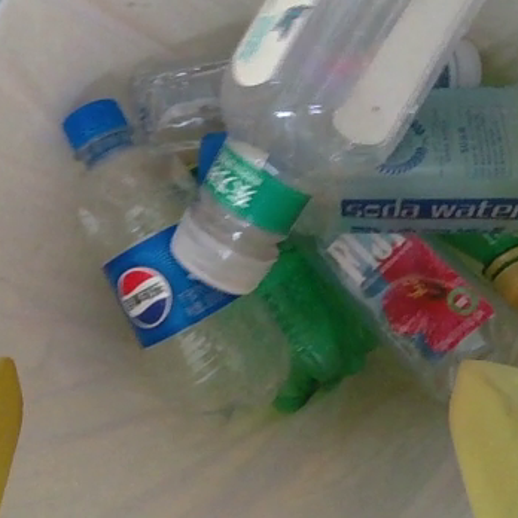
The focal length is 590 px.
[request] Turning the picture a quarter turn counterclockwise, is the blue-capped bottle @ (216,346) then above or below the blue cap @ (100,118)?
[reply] above
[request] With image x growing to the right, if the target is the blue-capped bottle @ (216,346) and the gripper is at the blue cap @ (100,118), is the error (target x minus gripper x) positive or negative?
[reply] positive
